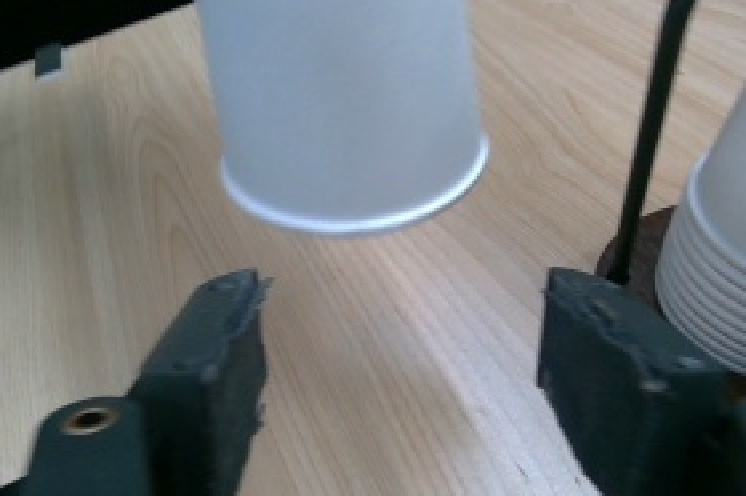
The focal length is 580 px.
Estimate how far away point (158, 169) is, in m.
0.332
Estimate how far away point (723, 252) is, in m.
0.167
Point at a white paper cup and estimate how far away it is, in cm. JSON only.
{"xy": [334, 38], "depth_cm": 11.8}
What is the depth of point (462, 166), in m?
0.144
